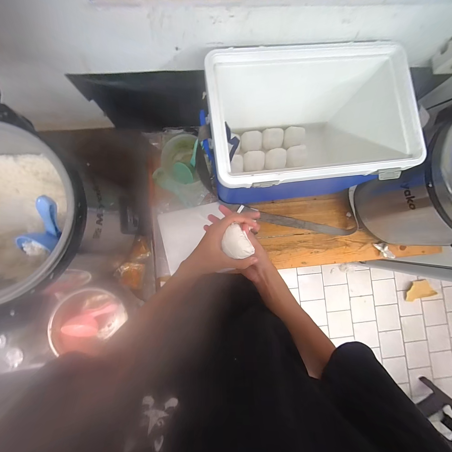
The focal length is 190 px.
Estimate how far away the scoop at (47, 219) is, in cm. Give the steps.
Edge pixels: (53, 200), (25, 253)
Physical size ~ 12.9 cm
Size in pixels = sqrt((53 - 25)**2 + (253 - 200)**2) = 60 px
Distance from the camera = focal length * physical size / size in pixels = 190 * 12.9 / 60 = 40.9 cm
